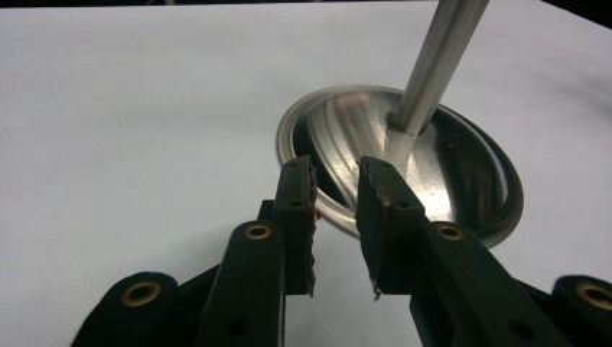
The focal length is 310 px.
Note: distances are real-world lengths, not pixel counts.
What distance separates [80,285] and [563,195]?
0.248 meters

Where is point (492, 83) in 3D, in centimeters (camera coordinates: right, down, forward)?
(17.1, -8.3, 28.6)

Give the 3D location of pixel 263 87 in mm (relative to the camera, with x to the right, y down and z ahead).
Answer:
(-31, -63, 229)

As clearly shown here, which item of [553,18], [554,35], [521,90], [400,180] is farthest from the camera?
[553,18]

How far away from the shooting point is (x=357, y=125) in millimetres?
203

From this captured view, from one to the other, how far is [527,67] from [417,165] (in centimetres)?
24.3

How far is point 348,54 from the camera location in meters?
0.289

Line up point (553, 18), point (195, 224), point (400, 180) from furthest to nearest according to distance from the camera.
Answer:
point (553, 18) > point (195, 224) > point (400, 180)

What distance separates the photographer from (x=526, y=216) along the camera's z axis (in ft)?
0.555

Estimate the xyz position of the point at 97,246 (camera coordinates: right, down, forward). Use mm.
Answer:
(-85, 30, 127)

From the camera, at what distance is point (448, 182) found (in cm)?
17.5

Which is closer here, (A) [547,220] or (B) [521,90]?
(A) [547,220]

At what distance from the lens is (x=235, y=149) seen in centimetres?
17.9

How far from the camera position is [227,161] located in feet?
0.560

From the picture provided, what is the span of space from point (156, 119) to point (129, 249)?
3.53 inches

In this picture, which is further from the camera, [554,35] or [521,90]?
[554,35]

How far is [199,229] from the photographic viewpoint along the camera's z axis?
0.455 ft

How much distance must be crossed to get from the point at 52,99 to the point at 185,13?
169 mm

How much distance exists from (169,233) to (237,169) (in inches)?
1.89

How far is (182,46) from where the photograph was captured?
25.9 centimetres

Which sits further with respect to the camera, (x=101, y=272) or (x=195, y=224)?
(x=195, y=224)

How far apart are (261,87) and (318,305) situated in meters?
0.161

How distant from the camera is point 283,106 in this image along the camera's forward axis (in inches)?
8.48
